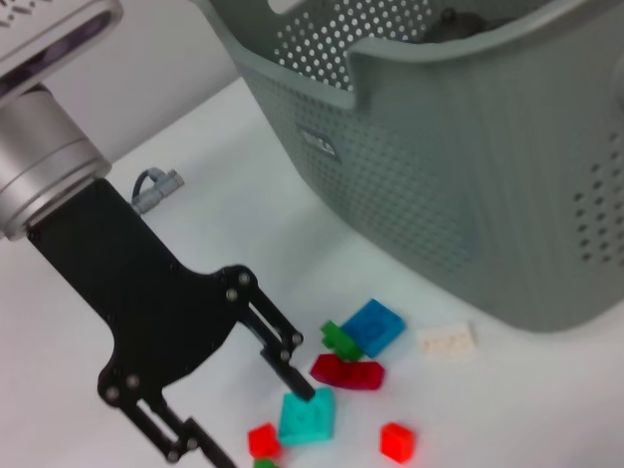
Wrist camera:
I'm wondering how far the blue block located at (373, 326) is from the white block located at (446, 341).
50 millimeters

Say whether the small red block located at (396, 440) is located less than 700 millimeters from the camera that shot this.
yes

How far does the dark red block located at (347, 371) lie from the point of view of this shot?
369 millimeters

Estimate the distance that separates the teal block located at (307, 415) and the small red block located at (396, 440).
62 millimeters

